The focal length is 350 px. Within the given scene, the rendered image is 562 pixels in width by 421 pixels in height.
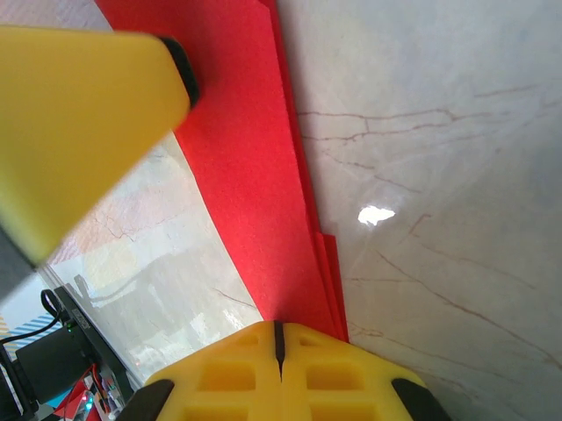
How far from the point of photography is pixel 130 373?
12.12 inches

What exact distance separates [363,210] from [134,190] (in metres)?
0.11

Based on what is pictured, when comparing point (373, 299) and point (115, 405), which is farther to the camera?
point (115, 405)

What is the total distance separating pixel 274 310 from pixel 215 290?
32 mm

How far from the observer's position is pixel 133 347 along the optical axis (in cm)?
25.7

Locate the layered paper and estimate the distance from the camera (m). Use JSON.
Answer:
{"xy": [250, 167], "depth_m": 0.077}

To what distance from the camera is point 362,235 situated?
2.52 inches

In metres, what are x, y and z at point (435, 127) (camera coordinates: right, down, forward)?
(0.022, -0.012, 0.048)

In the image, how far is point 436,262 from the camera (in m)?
0.06

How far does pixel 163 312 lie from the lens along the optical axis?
6.64 inches

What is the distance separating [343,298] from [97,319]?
332 millimetres

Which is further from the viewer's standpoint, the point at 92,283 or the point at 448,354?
the point at 92,283

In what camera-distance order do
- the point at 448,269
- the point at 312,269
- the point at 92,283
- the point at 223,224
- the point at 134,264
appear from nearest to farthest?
the point at 448,269, the point at 312,269, the point at 223,224, the point at 134,264, the point at 92,283

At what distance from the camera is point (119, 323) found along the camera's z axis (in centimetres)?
25.7

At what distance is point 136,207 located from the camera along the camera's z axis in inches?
5.67

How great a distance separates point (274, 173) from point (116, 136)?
3.1cm

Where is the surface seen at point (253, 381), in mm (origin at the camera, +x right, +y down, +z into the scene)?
(-5, 33, 67)

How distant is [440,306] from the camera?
0.06m
